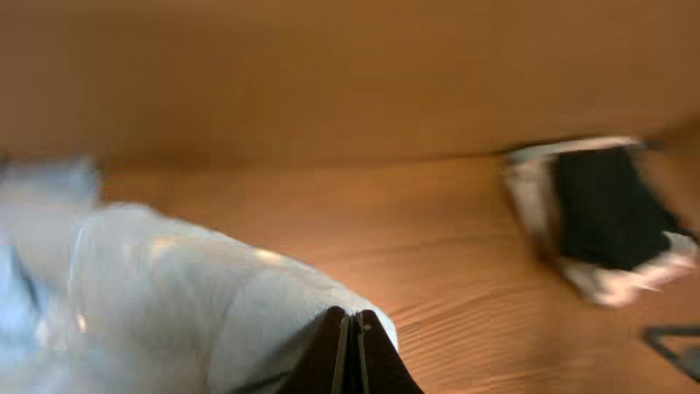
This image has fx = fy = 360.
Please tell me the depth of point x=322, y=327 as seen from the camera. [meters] 0.078 m.
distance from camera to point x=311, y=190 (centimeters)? 57.4 cm.
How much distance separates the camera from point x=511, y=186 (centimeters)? 68.2 cm.
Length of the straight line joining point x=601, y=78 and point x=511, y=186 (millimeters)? 234 mm.
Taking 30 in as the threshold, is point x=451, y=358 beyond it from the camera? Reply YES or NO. NO.
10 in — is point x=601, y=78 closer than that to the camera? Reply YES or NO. NO.
